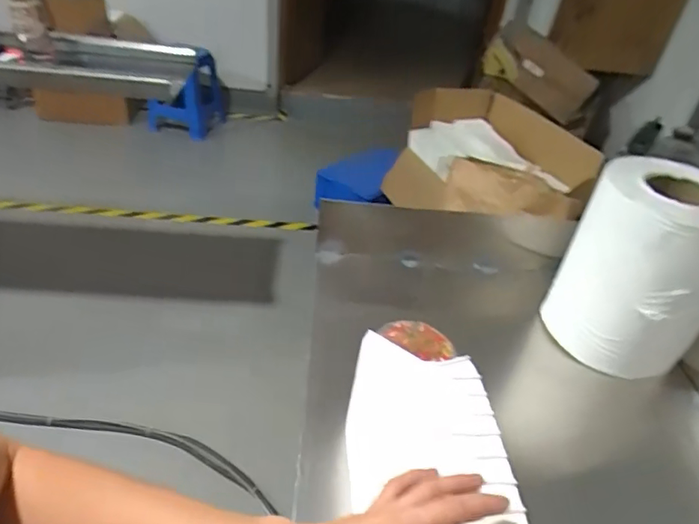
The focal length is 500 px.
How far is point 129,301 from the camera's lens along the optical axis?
2.016 meters

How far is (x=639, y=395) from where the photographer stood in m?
0.712

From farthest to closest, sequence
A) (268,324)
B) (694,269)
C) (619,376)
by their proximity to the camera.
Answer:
(268,324) > (619,376) > (694,269)

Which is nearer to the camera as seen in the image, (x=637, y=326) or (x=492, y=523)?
(x=492, y=523)

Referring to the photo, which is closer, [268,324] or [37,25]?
[37,25]

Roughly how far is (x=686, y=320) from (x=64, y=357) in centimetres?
210.1

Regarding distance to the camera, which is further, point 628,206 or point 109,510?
point 628,206

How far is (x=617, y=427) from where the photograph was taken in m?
0.762

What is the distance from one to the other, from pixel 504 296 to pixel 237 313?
1366 millimetres

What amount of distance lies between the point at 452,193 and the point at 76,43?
114.3 centimetres

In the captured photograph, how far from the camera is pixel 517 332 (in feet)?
2.577

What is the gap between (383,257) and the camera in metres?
0.809

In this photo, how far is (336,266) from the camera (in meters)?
0.802

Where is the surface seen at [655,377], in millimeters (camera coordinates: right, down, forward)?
(411, 156, 686)

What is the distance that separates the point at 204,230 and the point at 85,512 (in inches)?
89.13

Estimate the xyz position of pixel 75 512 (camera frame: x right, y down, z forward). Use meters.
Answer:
(-0.174, 0.159, 0.318)

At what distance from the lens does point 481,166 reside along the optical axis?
154.5cm

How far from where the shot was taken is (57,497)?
32.1 centimetres

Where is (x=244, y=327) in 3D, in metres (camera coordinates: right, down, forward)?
(-0.418, 0.261, 1.999)

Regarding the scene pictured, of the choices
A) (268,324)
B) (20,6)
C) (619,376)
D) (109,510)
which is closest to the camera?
(109,510)

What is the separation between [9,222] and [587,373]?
2510 mm

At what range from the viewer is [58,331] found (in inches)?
78.47

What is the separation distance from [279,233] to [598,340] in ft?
6.443
